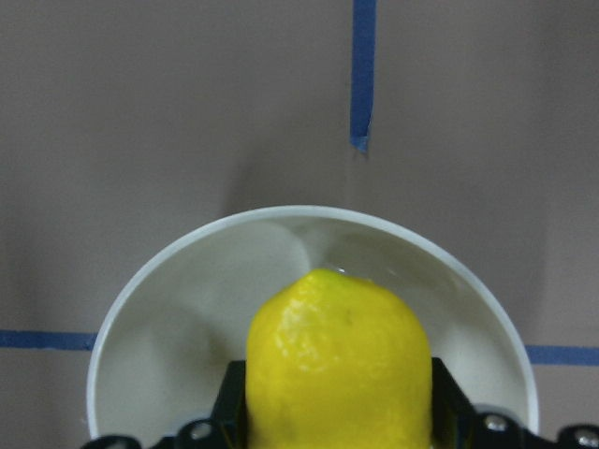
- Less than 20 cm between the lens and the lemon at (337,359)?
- Yes.
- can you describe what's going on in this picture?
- a shiny yellow object that looks like a lemon is between the dark fingers of a gripper. below it is a round white bowl on a plain greyish surface. strips of blue tape mark the surface around the bowl.
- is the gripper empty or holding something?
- holding something
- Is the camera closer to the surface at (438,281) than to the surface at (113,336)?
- No.
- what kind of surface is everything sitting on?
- a plain grey-brown surface with blue tape
